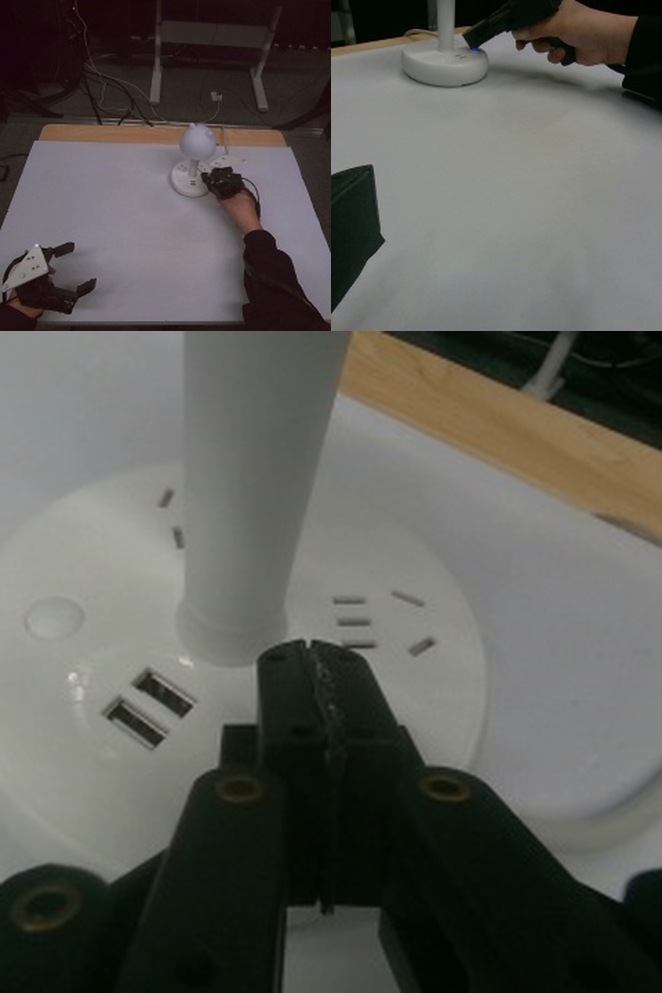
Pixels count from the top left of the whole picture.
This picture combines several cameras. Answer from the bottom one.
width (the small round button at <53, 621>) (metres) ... 0.010
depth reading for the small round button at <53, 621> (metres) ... 0.128
